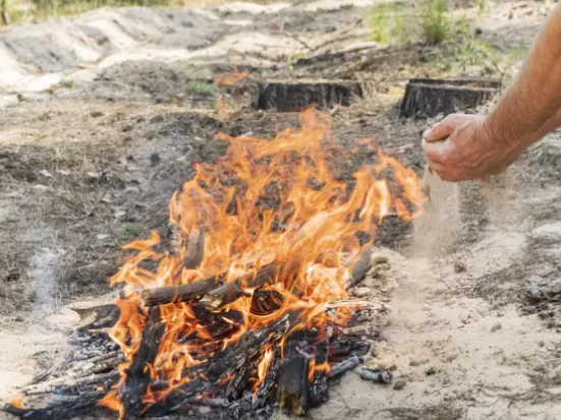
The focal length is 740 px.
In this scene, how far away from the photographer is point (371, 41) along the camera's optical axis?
1020 centimetres

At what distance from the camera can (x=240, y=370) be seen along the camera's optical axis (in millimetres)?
3057

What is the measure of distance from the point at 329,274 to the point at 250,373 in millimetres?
923

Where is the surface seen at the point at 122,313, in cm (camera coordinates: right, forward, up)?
(-76, 357, -50)

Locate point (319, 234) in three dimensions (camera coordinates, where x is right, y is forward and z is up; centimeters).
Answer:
(21, 405, -13)

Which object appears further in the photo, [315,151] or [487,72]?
[487,72]

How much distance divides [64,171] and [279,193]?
1.82 meters

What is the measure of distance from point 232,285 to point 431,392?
3.54 feet

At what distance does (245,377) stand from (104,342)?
859mm

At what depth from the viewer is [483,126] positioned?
2.60 metres

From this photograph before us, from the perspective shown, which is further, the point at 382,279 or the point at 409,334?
the point at 382,279

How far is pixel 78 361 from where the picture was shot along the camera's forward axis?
3.39 m

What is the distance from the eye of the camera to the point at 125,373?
3125mm

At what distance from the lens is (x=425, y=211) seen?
447 cm

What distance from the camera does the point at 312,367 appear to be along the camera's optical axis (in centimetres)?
299

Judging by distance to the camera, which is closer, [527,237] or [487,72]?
[527,237]

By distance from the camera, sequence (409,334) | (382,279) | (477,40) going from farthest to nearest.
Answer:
(477,40), (382,279), (409,334)

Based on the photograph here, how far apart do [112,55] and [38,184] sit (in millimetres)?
6102

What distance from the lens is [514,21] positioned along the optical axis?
33.3ft

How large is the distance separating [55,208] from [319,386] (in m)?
3.11

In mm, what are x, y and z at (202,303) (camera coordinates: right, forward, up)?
(-369, 3479, -441)

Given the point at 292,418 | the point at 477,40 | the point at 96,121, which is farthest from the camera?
the point at 477,40

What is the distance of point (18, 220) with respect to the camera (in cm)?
514
